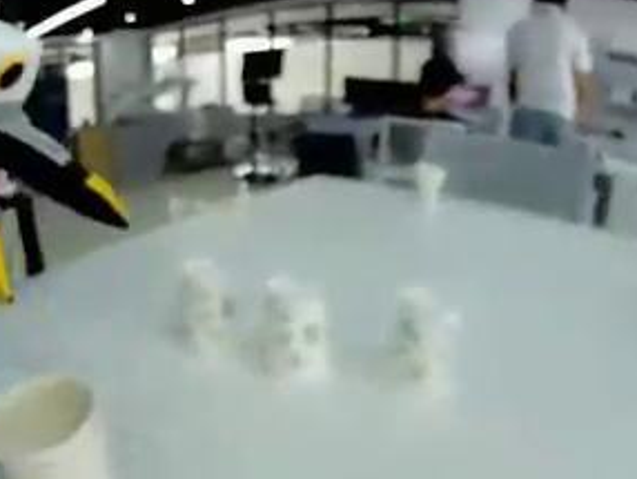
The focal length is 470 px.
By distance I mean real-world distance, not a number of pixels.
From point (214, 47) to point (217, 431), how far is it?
6.077 m

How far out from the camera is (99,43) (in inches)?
202.35

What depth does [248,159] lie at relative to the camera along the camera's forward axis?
550.4cm

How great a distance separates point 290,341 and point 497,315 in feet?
0.897

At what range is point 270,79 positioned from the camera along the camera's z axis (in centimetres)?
485.3

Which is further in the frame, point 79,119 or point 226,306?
point 79,119

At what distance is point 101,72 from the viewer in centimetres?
524.0

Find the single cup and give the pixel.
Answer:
[50,448]

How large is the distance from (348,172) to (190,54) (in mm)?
2795

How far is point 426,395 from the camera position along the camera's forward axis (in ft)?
1.233

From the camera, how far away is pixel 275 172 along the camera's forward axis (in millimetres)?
5247

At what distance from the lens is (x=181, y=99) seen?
221.45 inches

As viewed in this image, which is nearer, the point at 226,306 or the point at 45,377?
the point at 45,377

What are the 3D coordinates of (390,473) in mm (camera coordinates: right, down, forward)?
(50, 157, 290)

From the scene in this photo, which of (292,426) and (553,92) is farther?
(553,92)

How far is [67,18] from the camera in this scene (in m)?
4.998

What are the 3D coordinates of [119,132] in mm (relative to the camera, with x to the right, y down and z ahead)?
(-2187, -1269, 4886)

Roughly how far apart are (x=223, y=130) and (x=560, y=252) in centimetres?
513.6
